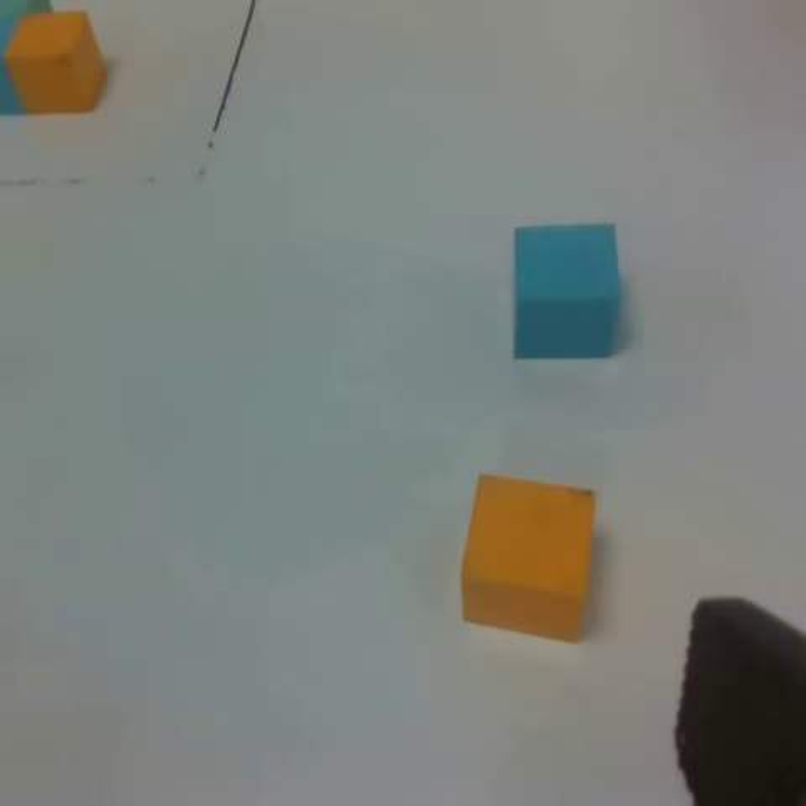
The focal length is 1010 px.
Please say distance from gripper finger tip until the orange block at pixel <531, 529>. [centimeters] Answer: 24.6 cm
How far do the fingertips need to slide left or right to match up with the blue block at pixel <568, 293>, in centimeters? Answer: right by 11.8 cm
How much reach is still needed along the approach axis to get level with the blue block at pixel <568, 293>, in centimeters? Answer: 29.4 cm
